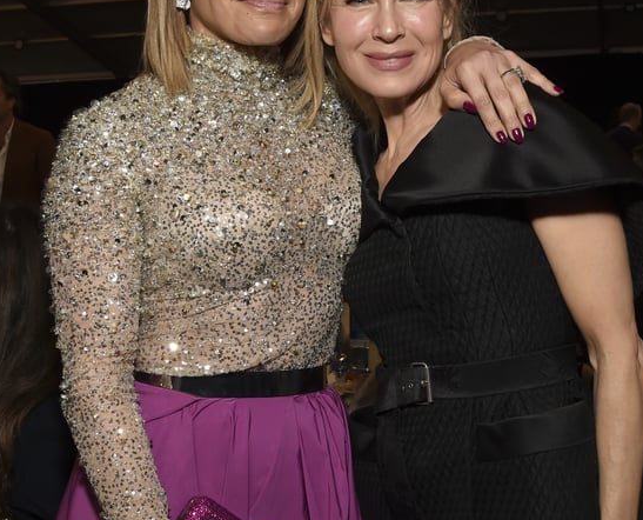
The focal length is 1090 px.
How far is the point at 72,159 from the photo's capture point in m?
1.43

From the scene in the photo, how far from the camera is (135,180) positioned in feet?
4.72

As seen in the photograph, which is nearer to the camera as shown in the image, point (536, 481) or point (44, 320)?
point (536, 481)

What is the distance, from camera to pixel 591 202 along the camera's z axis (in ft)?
4.41

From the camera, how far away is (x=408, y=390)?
4.67ft

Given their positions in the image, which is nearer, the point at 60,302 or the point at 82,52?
the point at 60,302

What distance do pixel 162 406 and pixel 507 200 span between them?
1.80ft

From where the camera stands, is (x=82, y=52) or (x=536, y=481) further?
(x=82, y=52)

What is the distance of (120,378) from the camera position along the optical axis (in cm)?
142

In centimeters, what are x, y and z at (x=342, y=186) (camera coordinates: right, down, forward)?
(3, -11, 157)

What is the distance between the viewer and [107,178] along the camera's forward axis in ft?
4.67

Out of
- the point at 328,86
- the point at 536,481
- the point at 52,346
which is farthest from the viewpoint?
the point at 52,346

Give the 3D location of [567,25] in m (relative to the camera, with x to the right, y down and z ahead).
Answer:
(3.01, -2.87, 13.39)

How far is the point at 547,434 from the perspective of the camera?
135 cm

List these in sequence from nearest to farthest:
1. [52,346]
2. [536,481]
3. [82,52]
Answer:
[536,481], [52,346], [82,52]

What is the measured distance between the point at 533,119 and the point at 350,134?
0.41 m

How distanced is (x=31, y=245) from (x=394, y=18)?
1076 millimetres

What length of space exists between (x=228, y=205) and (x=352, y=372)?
1.67 m

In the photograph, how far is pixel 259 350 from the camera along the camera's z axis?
5.01ft

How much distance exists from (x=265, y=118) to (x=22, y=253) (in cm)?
82

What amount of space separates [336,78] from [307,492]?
0.65 meters

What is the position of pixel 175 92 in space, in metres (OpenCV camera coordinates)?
(-0.21, -0.24, 1.55)

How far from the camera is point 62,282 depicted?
1421mm
